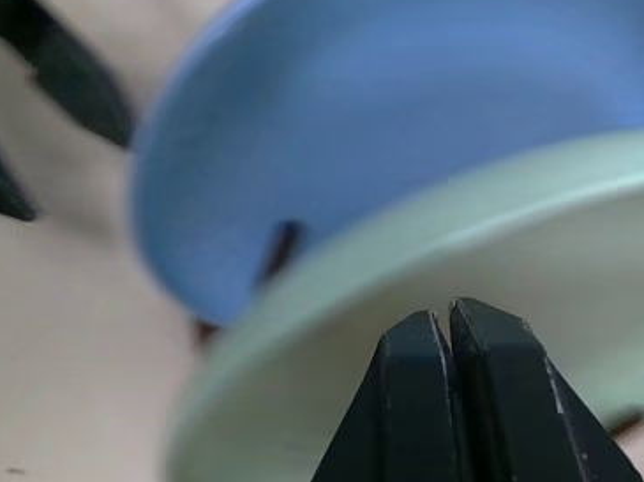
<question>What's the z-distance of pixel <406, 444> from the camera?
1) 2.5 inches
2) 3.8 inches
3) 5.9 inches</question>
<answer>1</answer>
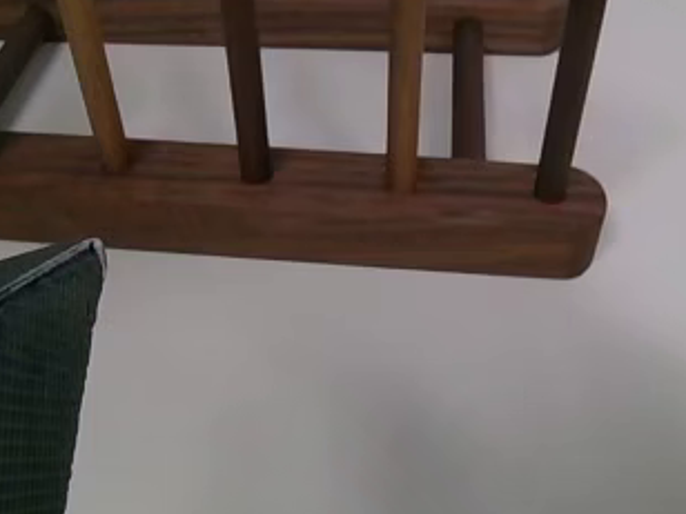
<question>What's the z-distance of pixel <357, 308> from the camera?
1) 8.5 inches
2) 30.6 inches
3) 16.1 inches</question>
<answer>1</answer>
